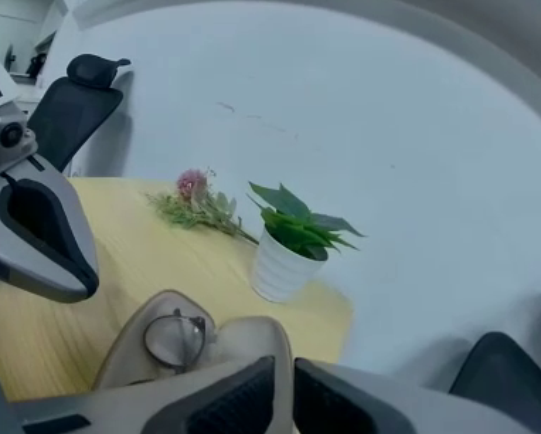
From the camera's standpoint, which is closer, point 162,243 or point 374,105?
point 162,243

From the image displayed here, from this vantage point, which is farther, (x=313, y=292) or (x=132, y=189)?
(x=132, y=189)

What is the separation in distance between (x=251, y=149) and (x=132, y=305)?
1.401 ft

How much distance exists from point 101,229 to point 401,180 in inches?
21.11

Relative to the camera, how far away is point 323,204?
0.456m

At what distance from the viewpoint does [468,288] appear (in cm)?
32.1

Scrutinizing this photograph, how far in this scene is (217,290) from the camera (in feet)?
0.925

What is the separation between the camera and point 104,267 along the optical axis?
232 mm

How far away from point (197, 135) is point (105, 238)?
418 mm

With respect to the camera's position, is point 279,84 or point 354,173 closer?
point 354,173

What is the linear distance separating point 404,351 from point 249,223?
1.602ft

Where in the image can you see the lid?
[255, 335]

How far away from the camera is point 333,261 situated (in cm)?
44.9

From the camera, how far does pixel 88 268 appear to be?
0.374ft

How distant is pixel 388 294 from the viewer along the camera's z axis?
15.67 inches

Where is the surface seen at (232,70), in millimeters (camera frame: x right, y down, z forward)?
(-103, -396, 535)

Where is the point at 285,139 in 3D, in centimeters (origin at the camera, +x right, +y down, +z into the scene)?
(3.2, -17.7, 48.6)

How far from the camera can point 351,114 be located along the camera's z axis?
0.417m
